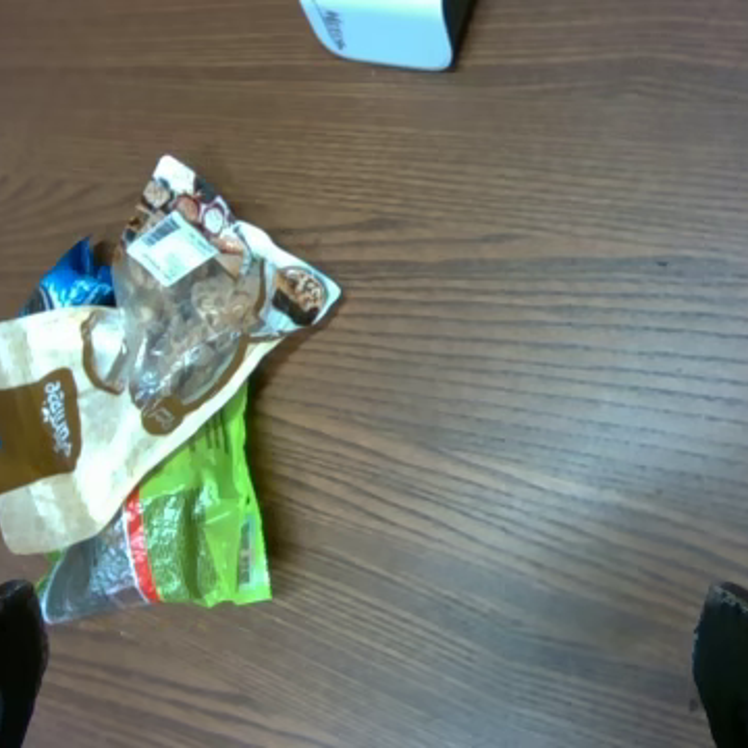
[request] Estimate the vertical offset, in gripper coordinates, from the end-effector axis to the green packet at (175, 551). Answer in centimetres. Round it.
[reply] 17 cm down.
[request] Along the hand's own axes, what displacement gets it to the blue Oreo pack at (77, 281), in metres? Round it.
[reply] 0.19 m left, 0.06 m down and 0.34 m forward.
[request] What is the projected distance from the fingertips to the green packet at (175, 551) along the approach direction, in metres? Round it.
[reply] 0.22 m.
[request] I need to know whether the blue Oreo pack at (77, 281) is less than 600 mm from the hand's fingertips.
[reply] Yes.
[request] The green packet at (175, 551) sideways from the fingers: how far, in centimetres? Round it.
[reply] 11 cm left.
